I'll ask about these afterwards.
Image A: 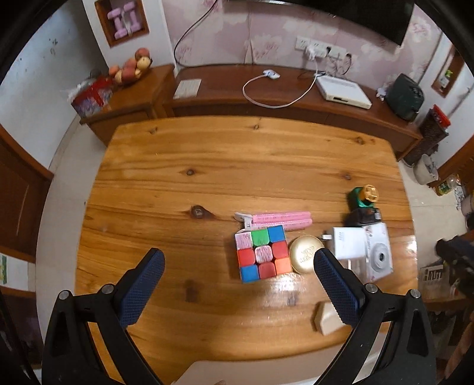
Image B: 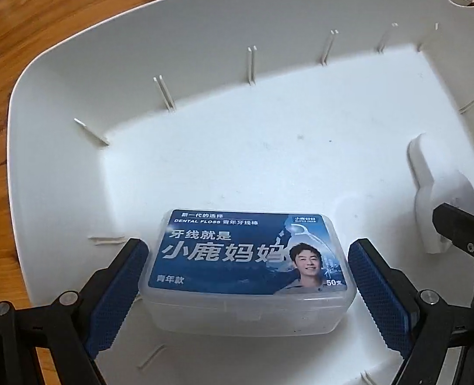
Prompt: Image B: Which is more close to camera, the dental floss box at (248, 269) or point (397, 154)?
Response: The dental floss box at (248, 269).

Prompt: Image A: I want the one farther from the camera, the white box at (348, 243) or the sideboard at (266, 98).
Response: The sideboard.

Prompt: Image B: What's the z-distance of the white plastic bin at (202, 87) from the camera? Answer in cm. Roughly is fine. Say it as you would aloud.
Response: Sixteen centimetres.

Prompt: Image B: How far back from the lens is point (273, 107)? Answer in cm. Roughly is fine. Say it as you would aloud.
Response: Seventeen centimetres.

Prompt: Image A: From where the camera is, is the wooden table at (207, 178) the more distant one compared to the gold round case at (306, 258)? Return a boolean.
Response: True

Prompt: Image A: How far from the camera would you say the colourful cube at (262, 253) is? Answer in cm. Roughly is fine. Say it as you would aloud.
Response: Eighteen centimetres.

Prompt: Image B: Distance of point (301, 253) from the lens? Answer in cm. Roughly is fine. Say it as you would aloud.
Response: Eleven centimetres.

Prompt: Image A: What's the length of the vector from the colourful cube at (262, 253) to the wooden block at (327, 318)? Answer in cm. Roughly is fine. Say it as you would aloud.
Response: Thirteen centimetres.

